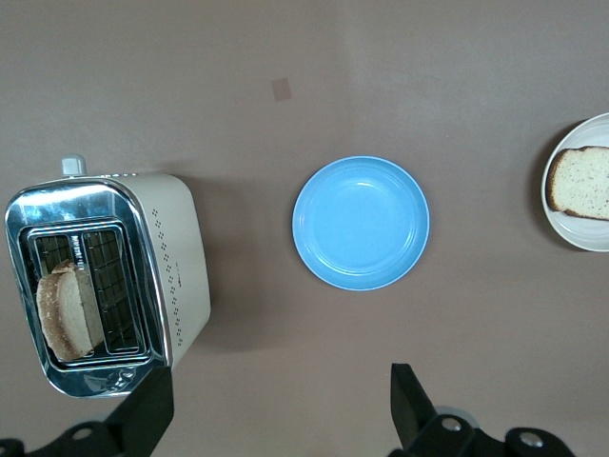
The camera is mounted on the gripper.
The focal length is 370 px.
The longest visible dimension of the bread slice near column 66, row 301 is 9.8 cm.
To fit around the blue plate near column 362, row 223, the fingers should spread 19.8 cm.
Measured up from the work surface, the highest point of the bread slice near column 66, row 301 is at 22.6 cm.
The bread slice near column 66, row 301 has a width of 5.7 cm.
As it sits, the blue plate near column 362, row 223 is 1.9 cm tall.
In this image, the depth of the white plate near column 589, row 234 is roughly 54.3 cm.
